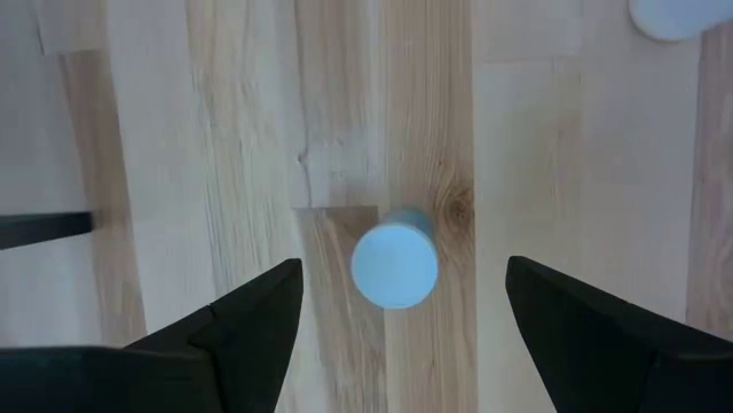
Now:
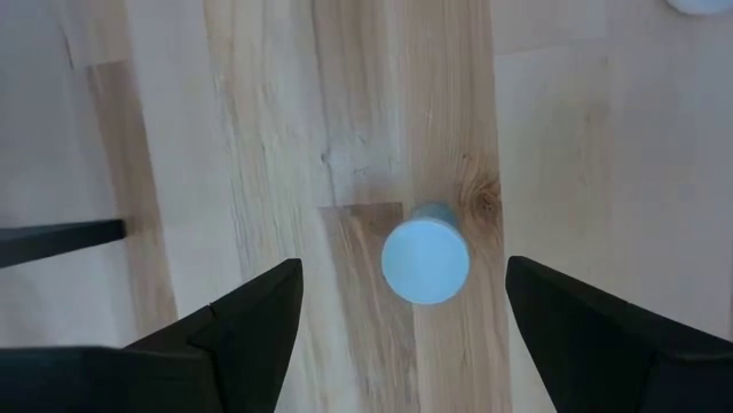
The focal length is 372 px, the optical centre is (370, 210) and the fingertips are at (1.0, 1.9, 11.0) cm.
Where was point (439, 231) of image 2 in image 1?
[411, 236]
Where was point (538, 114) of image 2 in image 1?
[514, 124]
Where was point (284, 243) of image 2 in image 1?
[258, 244]
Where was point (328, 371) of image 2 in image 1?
[297, 372]
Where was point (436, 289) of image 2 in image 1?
[407, 294]
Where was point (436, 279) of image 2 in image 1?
[407, 283]
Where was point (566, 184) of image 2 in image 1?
[537, 194]
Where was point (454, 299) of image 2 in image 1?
[423, 304]
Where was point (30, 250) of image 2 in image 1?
out of view
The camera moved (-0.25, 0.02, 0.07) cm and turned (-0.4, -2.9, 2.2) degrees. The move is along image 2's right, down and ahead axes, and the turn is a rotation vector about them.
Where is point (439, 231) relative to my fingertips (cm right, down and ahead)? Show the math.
In image 1: (411, 236)
Lens distortion: small
With the camera's turn undone = (411, 236) rotated by (0.4, 2.9, -2.2) degrees = (431, 232)
Parallax in x = 431 − 439 = -8 px, too small to triangulate
Depth ≈ 10.8 cm
Right of the camera = (x − centre x) × depth ÷ focal length = (439 − 370) × 10.8 ÷ 372 = 2.0 cm
Down from the camera = (y − centre y) × depth ÷ focal length = (231 − 210) × 10.8 ÷ 372 = 0.6 cm
From the fingertips = (right, down, depth) − fingertips = (2.0, 0.6, 10.8) − (1.0, 1.9, 11.0) = (1.0, -1.3, -0.2) cm
Between the fingers? maybe
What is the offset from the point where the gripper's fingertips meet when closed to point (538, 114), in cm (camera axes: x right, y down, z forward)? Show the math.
In image 1: (514, 124)
Lens distortion: small
With the camera's turn undone = (514, 124) rotated by (0.4, 2.9, -2.2) degrees = (533, 113)
Parallax in x = 533 − 538 = -5 px, too small to triangulate
Depth ≈ 15.5 cm
Right of the camera = (x − centre x) × depth ÷ focal length = (538 − 370) × 15.5 ÷ 372 = 7.0 cm
Down from the camera = (y − centre y) × depth ÷ focal length = (114 − 210) × 15.5 ÷ 372 = -4.0 cm
From the fingertips = (right, down, depth) − fingertips = (7.0, -4.0, 15.5) − (1.0, 1.9, 11.0) = (6.0, -5.9, 4.5) cm
Between the fingers? no
